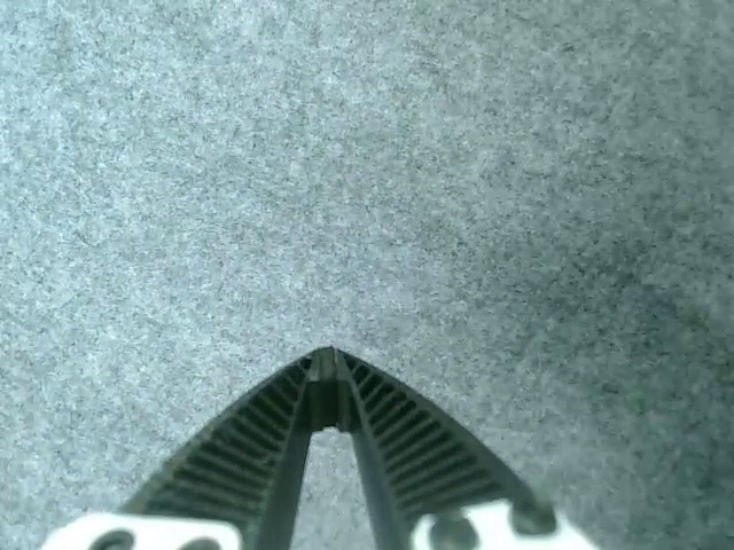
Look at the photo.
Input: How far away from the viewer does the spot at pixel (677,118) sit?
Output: 0.236 m
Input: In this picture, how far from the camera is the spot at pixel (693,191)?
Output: 0.235 m
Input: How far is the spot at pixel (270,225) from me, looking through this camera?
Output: 0.255 m
